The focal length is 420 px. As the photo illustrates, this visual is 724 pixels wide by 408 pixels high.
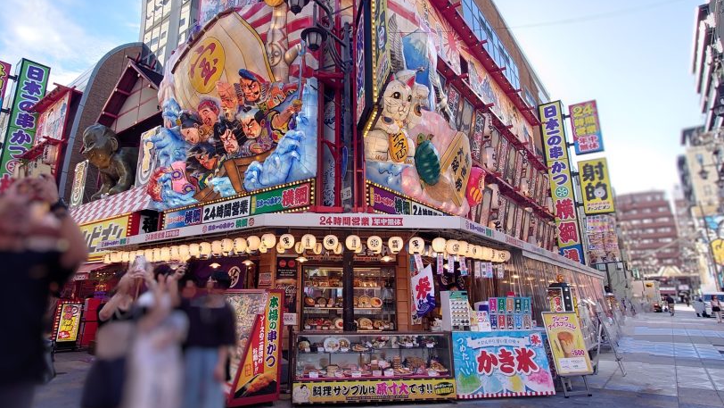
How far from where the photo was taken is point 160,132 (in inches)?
603

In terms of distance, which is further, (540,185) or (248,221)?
(540,185)

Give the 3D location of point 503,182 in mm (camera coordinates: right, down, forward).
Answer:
(6552, -1025, 20005)

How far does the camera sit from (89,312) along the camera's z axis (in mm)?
14144

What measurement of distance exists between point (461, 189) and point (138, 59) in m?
17.2

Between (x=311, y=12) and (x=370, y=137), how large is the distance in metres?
4.62

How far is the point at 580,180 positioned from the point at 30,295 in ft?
93.3

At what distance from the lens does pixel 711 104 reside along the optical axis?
52.6 meters

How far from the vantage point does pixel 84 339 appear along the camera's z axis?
1407 centimetres

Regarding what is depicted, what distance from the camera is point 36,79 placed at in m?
22.5

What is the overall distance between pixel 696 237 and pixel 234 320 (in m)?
91.6

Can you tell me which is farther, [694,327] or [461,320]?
[694,327]

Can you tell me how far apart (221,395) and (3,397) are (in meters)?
1.72

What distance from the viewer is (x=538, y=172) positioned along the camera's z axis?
27294 mm

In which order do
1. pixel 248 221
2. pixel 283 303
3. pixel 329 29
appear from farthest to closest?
pixel 329 29
pixel 248 221
pixel 283 303

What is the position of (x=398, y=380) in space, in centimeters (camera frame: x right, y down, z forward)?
(67, 336, 814)

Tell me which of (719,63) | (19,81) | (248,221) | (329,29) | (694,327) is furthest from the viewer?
(719,63)

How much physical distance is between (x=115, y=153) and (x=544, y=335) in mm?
18855

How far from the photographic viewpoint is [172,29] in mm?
30156

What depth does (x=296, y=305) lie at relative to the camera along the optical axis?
494 inches

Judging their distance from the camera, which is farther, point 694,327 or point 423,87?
point 694,327

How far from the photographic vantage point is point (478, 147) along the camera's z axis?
18.7 meters

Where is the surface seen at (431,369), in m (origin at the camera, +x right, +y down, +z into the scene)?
(1.36, 3.25, 8.48)
